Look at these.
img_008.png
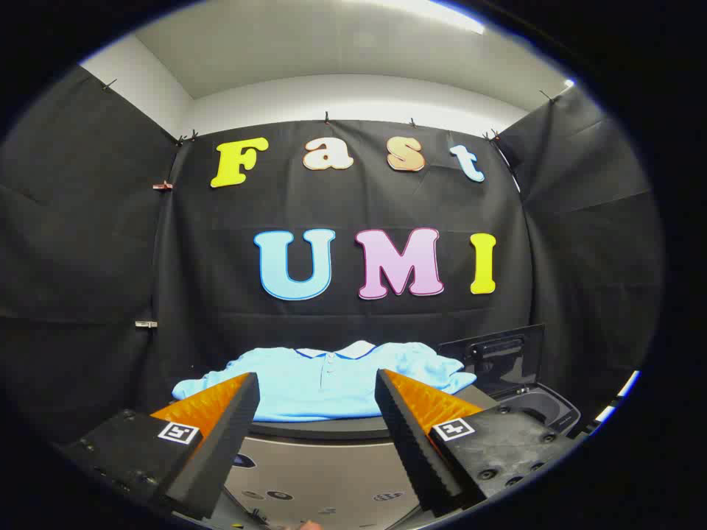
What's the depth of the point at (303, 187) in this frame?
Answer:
Roughly 39.1 inches
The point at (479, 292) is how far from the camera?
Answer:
Roughly 38.5 inches
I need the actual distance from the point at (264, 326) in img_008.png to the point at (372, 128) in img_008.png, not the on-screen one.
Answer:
Roughly 49.1 inches
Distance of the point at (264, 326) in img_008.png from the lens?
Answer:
Roughly 34.4 inches
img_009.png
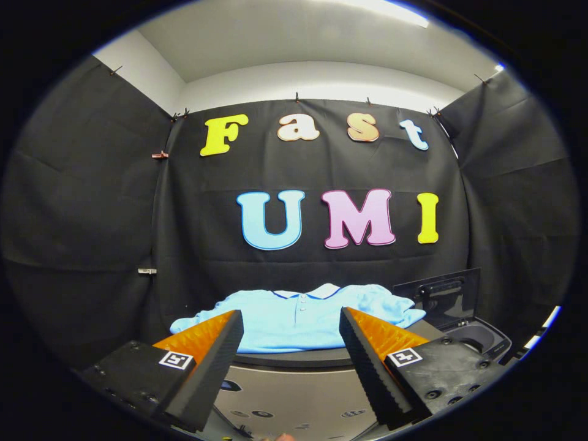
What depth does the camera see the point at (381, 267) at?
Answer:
Roughly 34.8 inches
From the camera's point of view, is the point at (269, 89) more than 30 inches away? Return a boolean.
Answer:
True
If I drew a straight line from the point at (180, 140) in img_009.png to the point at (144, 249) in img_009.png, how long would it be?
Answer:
Roughly 30.4 inches
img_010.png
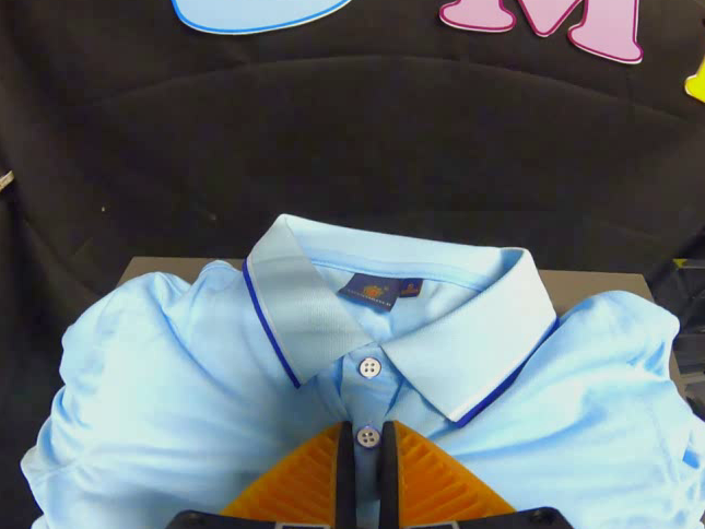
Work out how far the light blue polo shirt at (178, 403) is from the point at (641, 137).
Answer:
Roughly 32.9 inches
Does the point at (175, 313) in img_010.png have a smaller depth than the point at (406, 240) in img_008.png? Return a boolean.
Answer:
True
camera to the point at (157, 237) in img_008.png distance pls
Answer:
Roughly 32.6 inches
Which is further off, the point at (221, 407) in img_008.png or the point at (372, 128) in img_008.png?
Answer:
The point at (372, 128) in img_008.png
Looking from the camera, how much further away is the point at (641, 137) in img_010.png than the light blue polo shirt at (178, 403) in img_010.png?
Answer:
Roughly 12.9 inches
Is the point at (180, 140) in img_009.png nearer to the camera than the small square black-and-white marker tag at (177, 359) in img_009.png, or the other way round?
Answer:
The small square black-and-white marker tag at (177, 359) in img_009.png
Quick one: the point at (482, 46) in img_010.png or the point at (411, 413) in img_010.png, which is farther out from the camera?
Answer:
The point at (482, 46) in img_010.png
